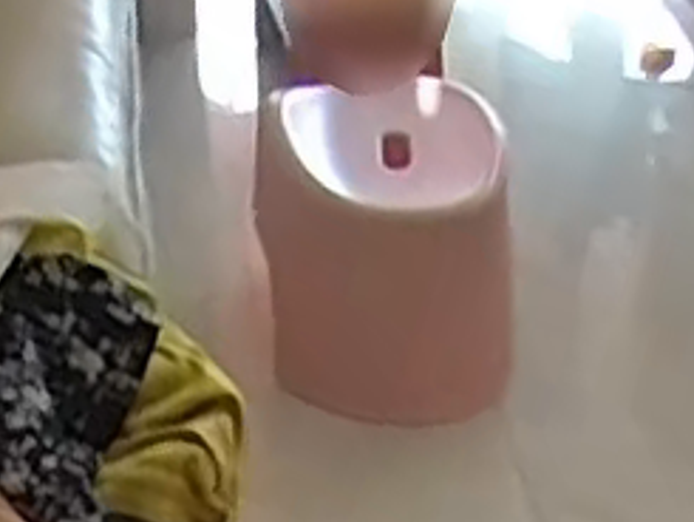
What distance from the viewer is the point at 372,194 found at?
1338mm

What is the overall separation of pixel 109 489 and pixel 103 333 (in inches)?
2.82

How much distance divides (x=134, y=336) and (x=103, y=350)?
0.62 inches

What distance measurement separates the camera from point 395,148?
1.400 meters

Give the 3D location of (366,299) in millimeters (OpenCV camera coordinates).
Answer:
(17, 32, 1368)

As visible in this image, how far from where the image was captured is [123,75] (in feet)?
3.850

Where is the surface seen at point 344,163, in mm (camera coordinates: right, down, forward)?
(-2, -82, 1352)

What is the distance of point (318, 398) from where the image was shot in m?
1.420

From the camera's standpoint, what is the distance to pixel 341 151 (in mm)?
1360

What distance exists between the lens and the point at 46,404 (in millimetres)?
718

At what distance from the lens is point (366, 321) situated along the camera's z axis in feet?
4.530

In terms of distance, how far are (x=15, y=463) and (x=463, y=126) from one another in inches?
32.50

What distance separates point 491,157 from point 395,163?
0.086 meters

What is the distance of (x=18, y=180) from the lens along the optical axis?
0.803 meters

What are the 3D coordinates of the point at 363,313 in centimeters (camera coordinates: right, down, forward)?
(1.4, 4.4, 137.5)

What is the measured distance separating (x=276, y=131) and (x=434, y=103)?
16.3 cm

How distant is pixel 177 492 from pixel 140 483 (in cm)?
2.3

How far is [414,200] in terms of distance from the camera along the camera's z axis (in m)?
1.348
